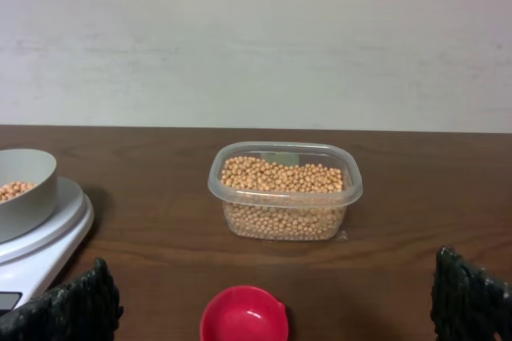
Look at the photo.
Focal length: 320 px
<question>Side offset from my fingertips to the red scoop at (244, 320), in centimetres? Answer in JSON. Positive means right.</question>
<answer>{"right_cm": -1.9}</answer>
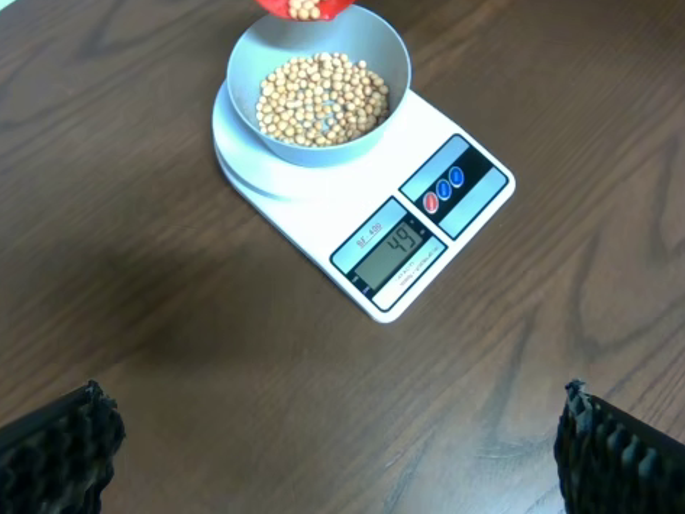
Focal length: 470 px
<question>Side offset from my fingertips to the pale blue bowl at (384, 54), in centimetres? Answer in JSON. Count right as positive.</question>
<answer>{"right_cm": 3.1}</answer>
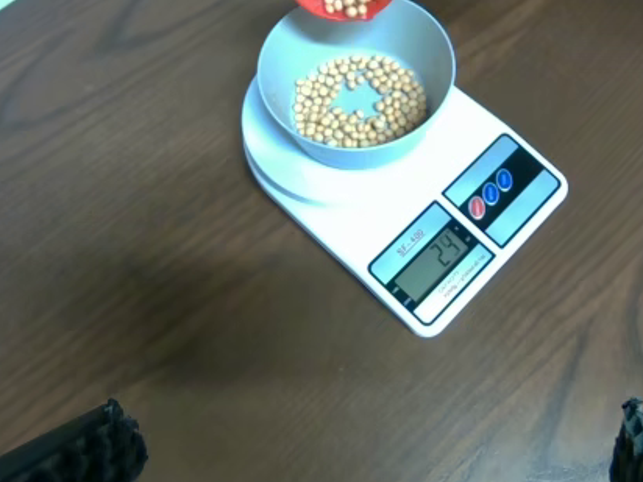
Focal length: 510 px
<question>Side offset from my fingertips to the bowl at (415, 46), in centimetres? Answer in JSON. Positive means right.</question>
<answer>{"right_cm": 2.4}</answer>
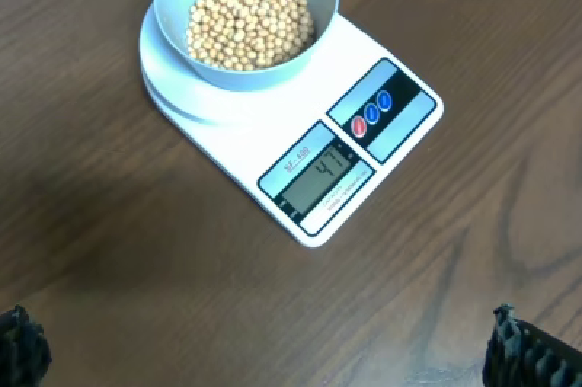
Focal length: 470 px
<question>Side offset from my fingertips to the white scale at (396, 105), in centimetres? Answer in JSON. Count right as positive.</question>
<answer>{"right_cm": 9.5}</answer>
